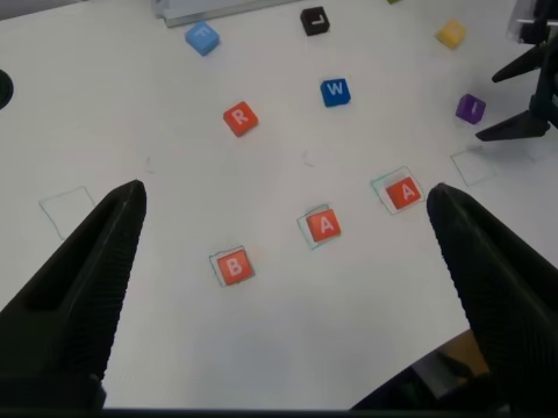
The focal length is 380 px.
which is deeper point (545, 345) or point (63, 138)
Answer:
point (63, 138)
Estimate depth: point (295, 262). [mm]
Answer:
430 millimetres
depth from camera for point (88, 201)
[mm]
Answer:
394 millimetres
How much distance separates the camera from point (204, 224) in mm?
Answer:
416 millimetres
Find the depth of point (208, 26). [mm]
Answer:
451 millimetres
